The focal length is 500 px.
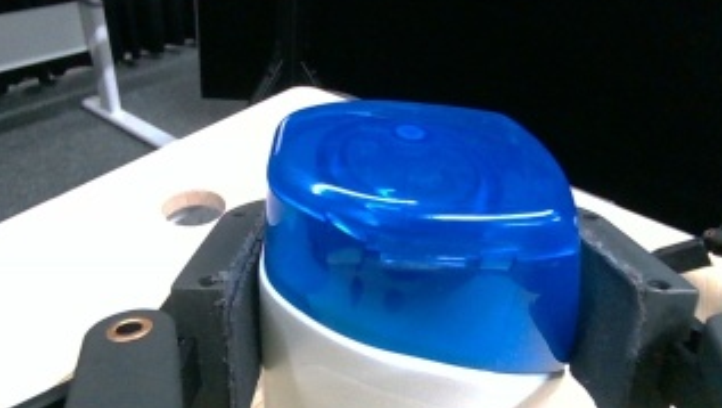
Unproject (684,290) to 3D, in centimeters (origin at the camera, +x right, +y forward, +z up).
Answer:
(4.5, 6.8, -1.2)

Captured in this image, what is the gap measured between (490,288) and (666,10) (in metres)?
0.950

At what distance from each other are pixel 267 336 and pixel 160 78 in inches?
82.78

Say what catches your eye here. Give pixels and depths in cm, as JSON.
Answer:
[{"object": "blue cap", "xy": [417, 233], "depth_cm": 6.6}]

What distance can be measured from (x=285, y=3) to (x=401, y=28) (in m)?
0.392

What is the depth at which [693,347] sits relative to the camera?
0.070 metres

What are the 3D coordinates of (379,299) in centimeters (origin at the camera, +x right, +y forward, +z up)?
(0.3, 6.9, -1.3)

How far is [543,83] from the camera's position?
1.000 meters

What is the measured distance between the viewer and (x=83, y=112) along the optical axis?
171.9 cm

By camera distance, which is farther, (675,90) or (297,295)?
(675,90)

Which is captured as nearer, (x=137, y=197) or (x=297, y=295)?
(x=297, y=295)

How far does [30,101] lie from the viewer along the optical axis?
173.9 centimetres

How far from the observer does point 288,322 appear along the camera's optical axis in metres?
0.075

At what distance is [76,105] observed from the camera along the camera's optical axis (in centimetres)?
174.8

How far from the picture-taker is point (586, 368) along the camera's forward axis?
8.3cm

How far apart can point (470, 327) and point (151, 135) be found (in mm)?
1709

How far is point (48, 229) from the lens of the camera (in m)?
0.349

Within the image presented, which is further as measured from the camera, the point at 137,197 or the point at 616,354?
the point at 137,197
